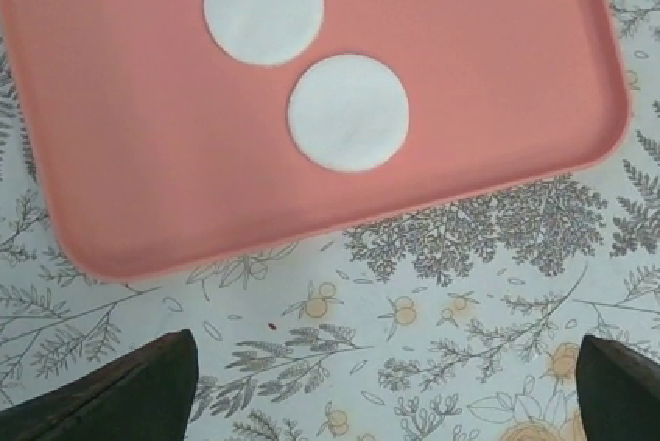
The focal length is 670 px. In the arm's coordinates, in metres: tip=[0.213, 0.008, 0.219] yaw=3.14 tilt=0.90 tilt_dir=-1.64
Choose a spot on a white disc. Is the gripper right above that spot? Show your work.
White disc: at (263, 5)
Where the gripper would land: (358, 316)
Offset right in the picture ≈ -0.050 m
Offset up in the picture ≈ 0.161 m
Picture right, in the arm's axes = (cos(yaw), sin(yaw)) = (cos(3.14), sin(3.14)) = (-1.000, 0.002)
Picture up, in the arm's axes = (-sin(yaw), cos(yaw)) = (-0.002, -1.000)
Move = offset right × picture right + offset up × picture up = -0.050 × (-1.000, 0.002) + 0.161 × (-0.002, -1.000) = (0.050, -0.161) m
Target = tip + move = (0.213, 0.008) + (0.050, -0.161) = (0.263, -0.153) m
Distance to move = √(0.050² + (-0.161)²) = 0.169 m
Lined up (within 0.02 m)? 0.169 ≥ 0.02, so no
